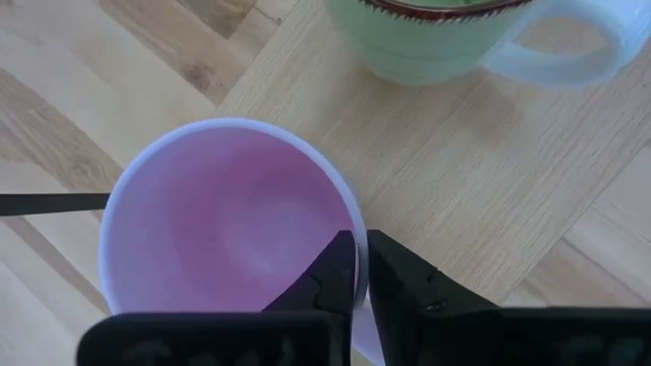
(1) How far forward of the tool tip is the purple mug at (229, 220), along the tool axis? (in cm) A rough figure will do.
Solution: 4
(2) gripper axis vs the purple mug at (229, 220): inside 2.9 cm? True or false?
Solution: false
